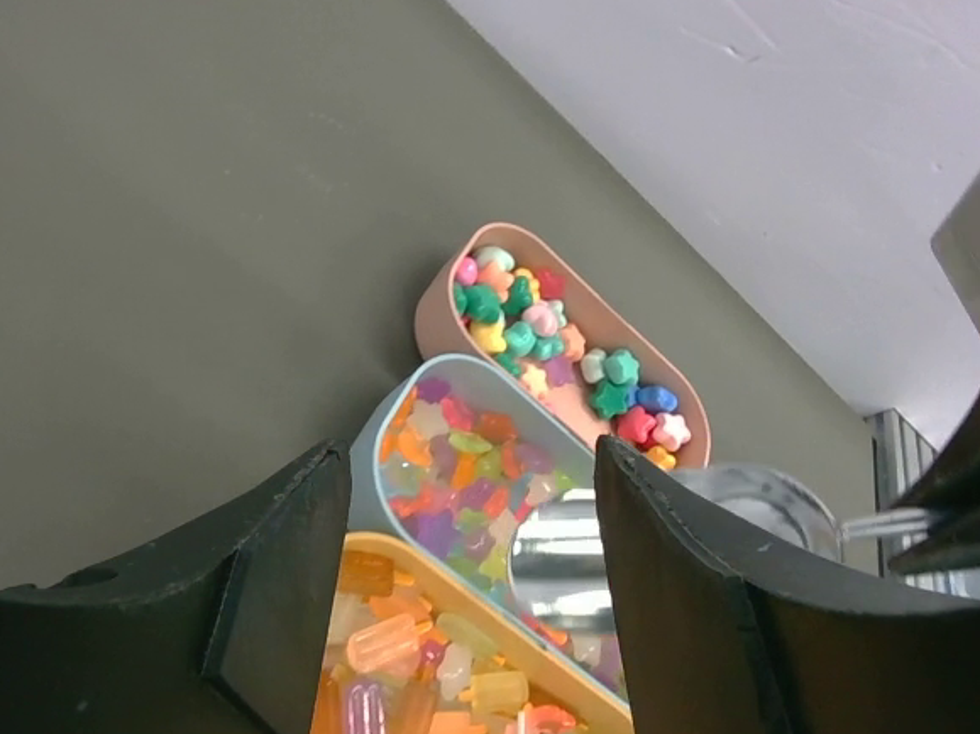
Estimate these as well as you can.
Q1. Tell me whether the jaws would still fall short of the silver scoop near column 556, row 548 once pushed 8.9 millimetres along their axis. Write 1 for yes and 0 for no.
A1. 1

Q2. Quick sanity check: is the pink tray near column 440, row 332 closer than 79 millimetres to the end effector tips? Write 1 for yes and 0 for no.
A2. 0

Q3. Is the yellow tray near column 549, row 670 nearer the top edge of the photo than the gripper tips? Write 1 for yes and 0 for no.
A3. 0.

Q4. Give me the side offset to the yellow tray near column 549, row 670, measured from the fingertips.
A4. Right by 34 millimetres.

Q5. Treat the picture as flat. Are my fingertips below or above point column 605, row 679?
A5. Above.

